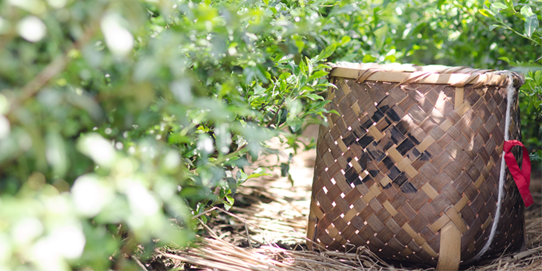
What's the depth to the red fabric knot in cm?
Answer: 78.9 cm
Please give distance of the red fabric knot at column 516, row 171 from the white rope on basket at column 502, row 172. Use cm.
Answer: 2.5 cm
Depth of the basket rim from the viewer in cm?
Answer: 73.8 cm
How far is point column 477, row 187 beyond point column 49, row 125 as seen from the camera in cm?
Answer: 30.2 cm
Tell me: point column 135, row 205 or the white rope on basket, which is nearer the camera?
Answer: point column 135, row 205
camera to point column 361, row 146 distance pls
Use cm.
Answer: 78.5 cm
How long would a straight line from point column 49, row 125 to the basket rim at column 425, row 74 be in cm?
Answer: 57.3 cm
